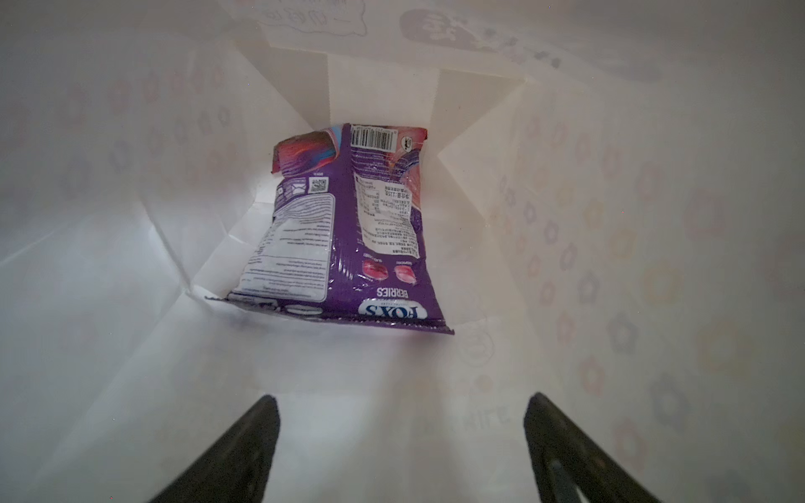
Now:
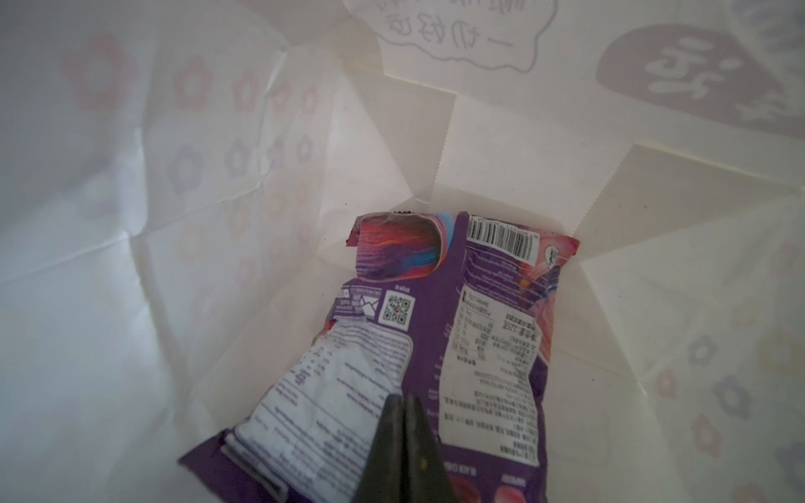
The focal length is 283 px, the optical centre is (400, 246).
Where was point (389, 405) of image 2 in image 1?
on the gripper
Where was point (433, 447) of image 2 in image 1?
on the gripper
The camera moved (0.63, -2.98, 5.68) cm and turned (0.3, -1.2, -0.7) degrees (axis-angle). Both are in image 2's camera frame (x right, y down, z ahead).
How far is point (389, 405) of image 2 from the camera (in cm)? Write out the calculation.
In image 1: it moves with the camera, so can't triangulate
Depth ≈ 8.6 cm
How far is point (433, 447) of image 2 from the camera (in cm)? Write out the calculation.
In image 1: it moves with the camera, so can't triangulate
Depth ≈ 7.1 cm
